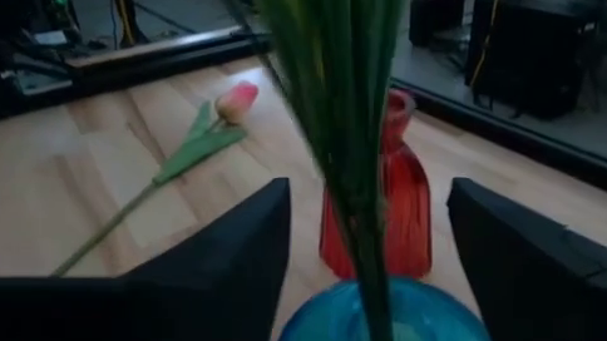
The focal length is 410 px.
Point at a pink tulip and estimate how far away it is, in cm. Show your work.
Pixel: (233, 104)
Edges: (223, 119), (247, 81)
Apparent size = √((247 − 223)² + (119 − 81)²) = 45 px
Actual size ≈ 4.6 cm
Distance from the camera = focal length × actual size ÷ apparent size = 410 × 4.6 ÷ 45 = 41.9 cm
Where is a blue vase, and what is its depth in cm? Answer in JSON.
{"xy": [434, 321], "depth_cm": 12.1}
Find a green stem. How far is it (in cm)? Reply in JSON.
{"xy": [147, 192], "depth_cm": 32.2}
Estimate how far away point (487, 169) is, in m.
0.335
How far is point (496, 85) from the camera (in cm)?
227.0
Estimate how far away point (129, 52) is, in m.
0.638
